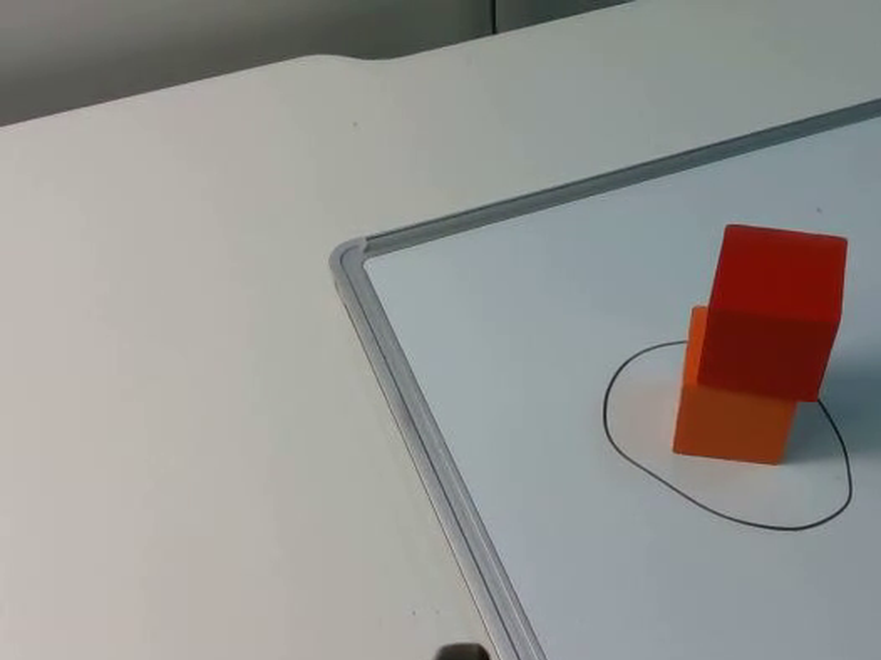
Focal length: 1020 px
Input: The gripper is over the red cube at (779,280) and must go to the drawn circle. Which way across the image should it move, right or left?
Output: Left
Input: Would moving the drawn circle a bit to the left, as the camera sees it, bring it sideways closer to the red cube at (779,280)?
Output: No
Input: Panning which way, right or left, would be a mistake if you want the orange cube at (731,426) centred in the shot?
Output: Left
